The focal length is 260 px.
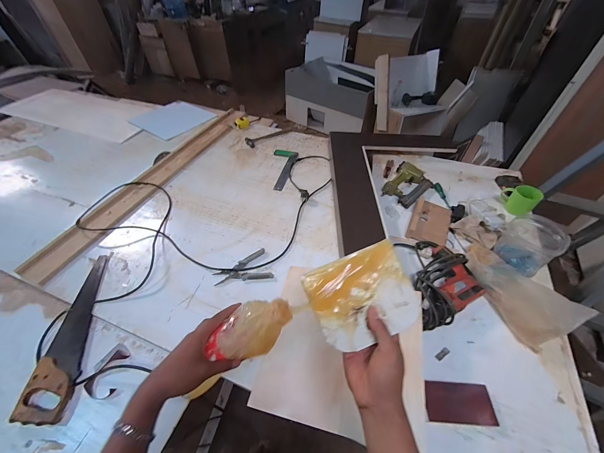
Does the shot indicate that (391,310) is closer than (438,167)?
Yes

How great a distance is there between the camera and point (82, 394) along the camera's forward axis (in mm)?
659

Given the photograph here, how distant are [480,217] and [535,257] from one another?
20.5cm

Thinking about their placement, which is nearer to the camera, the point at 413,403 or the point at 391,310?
the point at 391,310

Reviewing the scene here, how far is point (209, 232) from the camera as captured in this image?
1004 millimetres

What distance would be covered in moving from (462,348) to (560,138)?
1.963 metres

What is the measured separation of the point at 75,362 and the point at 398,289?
848mm

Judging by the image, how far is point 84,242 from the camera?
3.251 ft

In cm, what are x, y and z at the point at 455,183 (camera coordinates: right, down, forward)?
(71.6, -19.9, 120.4)

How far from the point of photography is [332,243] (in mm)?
960

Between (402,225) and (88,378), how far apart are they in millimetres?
1089

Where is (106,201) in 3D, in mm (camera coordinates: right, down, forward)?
(-857, -110, 1129)

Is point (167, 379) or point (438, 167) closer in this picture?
point (167, 379)

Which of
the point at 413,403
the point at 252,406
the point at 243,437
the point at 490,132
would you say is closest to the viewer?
the point at 413,403

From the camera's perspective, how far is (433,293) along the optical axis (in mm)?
755

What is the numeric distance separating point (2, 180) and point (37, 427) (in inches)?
52.21

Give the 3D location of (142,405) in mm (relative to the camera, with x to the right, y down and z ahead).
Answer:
(-225, 253, 364)

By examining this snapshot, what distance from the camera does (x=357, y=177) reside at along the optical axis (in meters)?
1.100

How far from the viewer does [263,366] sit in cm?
66.5

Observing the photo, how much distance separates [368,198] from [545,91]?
182.0 cm

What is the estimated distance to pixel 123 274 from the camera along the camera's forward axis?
2.935 ft

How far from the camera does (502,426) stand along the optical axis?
22.77 inches

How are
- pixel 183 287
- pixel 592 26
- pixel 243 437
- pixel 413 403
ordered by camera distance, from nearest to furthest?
pixel 413 403, pixel 183 287, pixel 243 437, pixel 592 26
